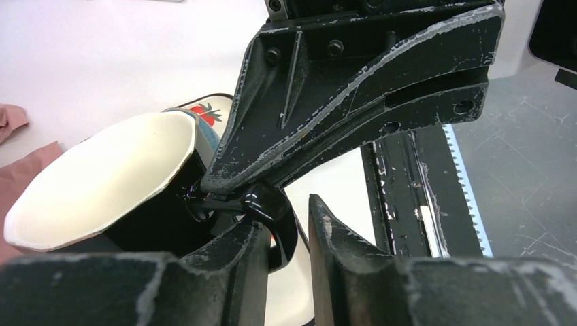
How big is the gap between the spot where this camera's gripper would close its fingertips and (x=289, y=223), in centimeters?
3.4

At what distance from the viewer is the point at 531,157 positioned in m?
0.43

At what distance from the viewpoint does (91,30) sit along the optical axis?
0.52 m

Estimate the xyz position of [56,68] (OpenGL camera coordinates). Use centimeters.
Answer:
(-39.7, 16.1, -48.7)

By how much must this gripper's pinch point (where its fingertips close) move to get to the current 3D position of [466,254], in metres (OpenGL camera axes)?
(0.224, -0.098, -0.225)

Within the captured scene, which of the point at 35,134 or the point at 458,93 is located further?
the point at 35,134

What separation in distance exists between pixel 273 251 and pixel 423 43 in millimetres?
98

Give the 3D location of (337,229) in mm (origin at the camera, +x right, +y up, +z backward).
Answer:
(14, -22, -96)

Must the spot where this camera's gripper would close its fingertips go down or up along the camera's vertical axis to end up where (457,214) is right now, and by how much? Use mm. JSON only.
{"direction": "down", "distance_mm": 50}

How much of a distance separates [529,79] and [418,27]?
1.702 feet

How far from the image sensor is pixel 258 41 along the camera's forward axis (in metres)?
0.14

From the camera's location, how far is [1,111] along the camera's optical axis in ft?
1.40

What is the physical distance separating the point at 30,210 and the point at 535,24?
225 millimetres

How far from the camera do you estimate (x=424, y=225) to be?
1.280ft

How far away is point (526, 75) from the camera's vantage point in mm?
492

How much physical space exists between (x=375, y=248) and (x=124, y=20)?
631mm

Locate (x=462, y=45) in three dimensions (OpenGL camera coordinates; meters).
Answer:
(0.062, 0.044, -0.107)

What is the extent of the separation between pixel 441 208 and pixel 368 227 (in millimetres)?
106

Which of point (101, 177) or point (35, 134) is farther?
point (35, 134)

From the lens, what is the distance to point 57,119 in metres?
0.45

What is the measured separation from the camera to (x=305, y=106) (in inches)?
4.67

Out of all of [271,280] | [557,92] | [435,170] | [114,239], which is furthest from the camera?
[557,92]

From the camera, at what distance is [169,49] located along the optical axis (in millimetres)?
506

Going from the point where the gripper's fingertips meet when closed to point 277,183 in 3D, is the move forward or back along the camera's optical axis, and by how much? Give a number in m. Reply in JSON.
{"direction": "back", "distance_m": 0.033}

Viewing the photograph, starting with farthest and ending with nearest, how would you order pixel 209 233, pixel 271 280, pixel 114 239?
pixel 271 280 → pixel 209 233 → pixel 114 239

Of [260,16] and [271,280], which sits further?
[260,16]

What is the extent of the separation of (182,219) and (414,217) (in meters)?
0.35
